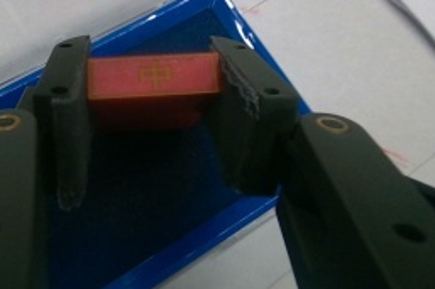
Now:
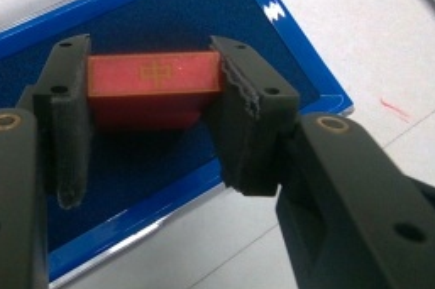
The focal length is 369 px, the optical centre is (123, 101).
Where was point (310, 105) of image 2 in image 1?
hidden
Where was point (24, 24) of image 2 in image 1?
[1, 91]
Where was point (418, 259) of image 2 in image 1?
on the gripper
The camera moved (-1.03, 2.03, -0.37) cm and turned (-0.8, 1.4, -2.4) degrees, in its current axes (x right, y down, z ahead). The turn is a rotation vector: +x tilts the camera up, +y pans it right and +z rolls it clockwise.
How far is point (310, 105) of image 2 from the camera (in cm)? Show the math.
In image 1: hidden, so can't triangulate
Depth ≈ 13.4 cm
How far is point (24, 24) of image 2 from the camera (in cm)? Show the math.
In image 1: (1, 91)
Lens distortion: small
Without the rotation = (1, 91) rotated by (0.8, -1.4, 2.4) degrees = (-9, 80)
Parallax in y = 80 − 24 = 56 px
Pixels from centre = 80 − 101 = -21 px
Depth = (focal length × move down − pixels from centre × move ahead) / parallax = (369 × 2.03 − (-21) × (-0.37)) / 56 = (749.07 − 7.77) / 56 = 741.3 / 56 = 13.2 cm
